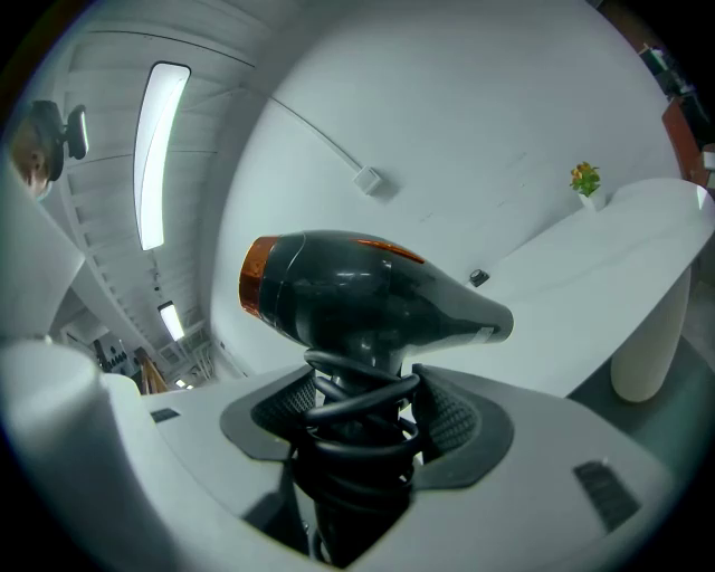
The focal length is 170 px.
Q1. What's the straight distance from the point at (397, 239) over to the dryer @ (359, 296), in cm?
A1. approx. 60.4cm

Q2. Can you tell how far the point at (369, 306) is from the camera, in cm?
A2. approx. 9.0cm

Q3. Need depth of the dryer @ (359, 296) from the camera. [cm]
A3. approx. 8.8cm

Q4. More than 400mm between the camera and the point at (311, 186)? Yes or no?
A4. yes

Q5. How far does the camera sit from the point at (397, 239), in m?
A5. approx. 0.645m

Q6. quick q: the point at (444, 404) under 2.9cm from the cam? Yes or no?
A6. no

